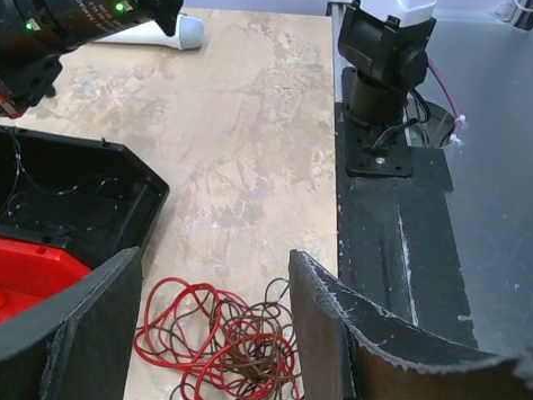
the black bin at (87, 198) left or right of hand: left
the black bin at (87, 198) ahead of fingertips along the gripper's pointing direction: 22.5 centimetres
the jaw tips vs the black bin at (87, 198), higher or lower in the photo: lower
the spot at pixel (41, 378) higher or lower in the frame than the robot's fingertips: lower
